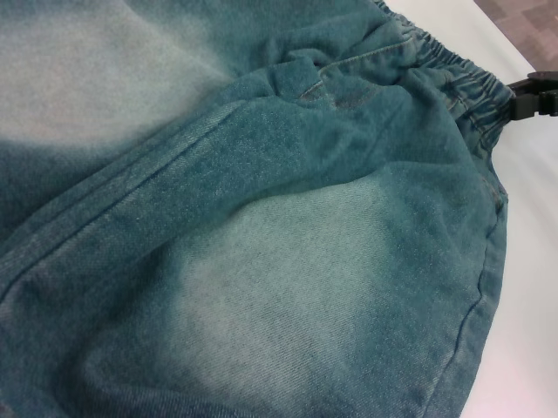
Q: If I'm looking through this camera, how far away is the point at (x=283, y=306)?
(A) 14.1 cm
(B) 24.4 cm
(C) 42.1 cm
A: B
Q: If I'm looking through this camera, how far away is the waist at (x=453, y=65)?
(A) 10.4 cm
(B) 45.4 cm
(C) 17.0 cm
(D) 27.8 cm
A: B
Q: If I'm looking through this camera, how far away is the point at (x=371, y=185)?
(A) 31.9 cm
(B) 54.7 cm
(C) 18.6 cm
A: A
Q: If I'm looking through this camera, how far away is the point at (x=434, y=30)?
(A) 34.4 cm
(B) 12.0 cm
(C) 20.3 cm
(D) 58.3 cm
A: D
Q: If I'm looking through this camera, how far away is the point at (x=215, y=176)?
(A) 14.4 cm
(B) 36.8 cm
(C) 23.0 cm
A: C
